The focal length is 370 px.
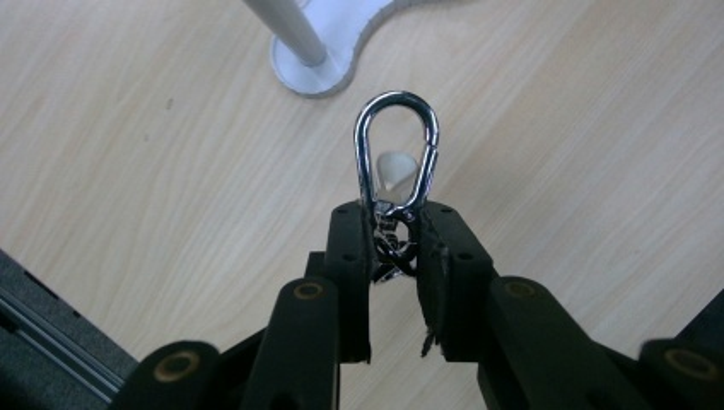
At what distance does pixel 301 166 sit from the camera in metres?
0.276

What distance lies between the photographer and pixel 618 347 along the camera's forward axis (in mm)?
263

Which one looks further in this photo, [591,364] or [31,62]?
[31,62]

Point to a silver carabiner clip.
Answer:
(397, 154)

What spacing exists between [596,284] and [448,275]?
241mm

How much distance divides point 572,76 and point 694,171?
0.340 ft

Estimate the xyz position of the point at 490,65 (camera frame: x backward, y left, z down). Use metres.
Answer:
(-0.256, -0.089, -0.097)

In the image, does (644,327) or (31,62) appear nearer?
(644,327)

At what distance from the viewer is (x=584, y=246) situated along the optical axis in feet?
0.852

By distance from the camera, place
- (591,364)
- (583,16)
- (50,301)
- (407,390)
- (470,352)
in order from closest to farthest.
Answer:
1. (591,364)
2. (470,352)
3. (583,16)
4. (407,390)
5. (50,301)

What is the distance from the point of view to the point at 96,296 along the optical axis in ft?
0.998

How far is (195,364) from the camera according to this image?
56mm

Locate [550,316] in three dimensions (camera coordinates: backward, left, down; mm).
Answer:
(-64, -32, 19)

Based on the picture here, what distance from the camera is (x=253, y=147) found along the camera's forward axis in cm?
27.9

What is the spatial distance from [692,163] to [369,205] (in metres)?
0.262

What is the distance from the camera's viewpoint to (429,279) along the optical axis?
90 millimetres

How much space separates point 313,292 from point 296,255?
0.216 m

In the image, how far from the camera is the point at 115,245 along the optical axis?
11.74 inches
